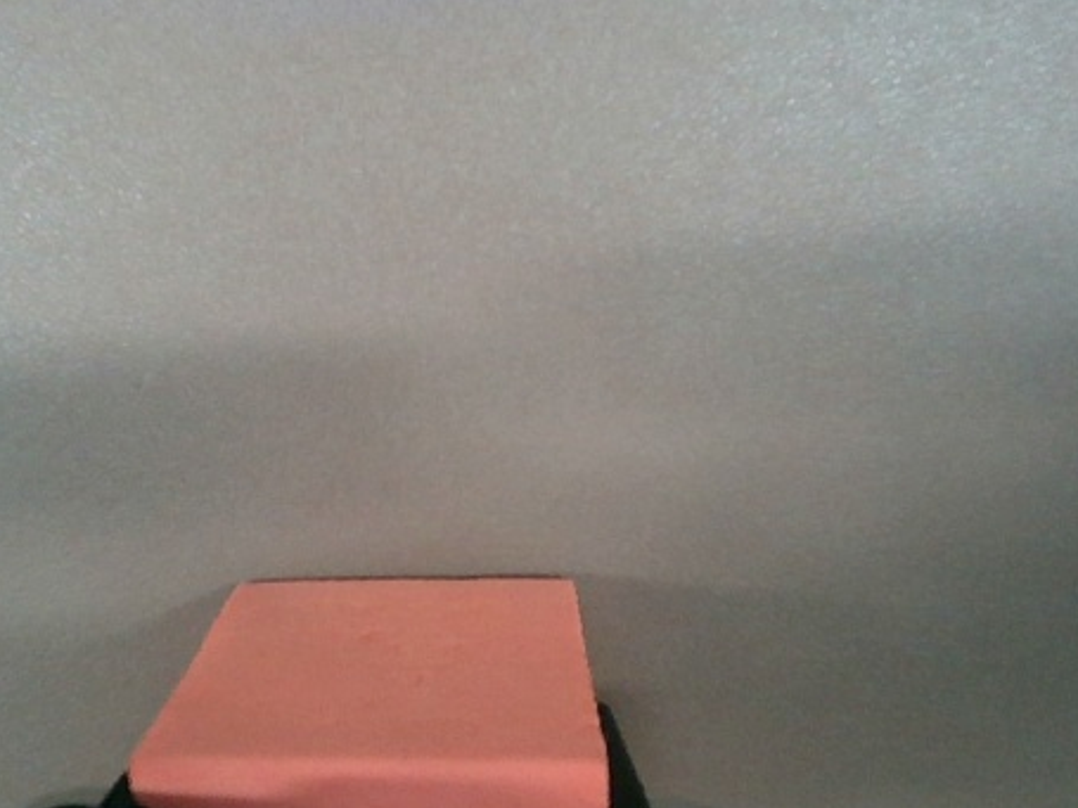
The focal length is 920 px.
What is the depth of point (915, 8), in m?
0.150
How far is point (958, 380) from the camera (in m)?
0.161
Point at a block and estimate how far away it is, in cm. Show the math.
Location: (368, 776)
Endpoints: (131, 780), (607, 780)
Apparent size = 607 − 131 = 476 px
Physical size ≈ 6.0 cm
Depth = focal length × physical size / apparent size = 920 × 6.0 / 476 = 11.6 cm
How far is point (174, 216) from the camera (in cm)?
16.0
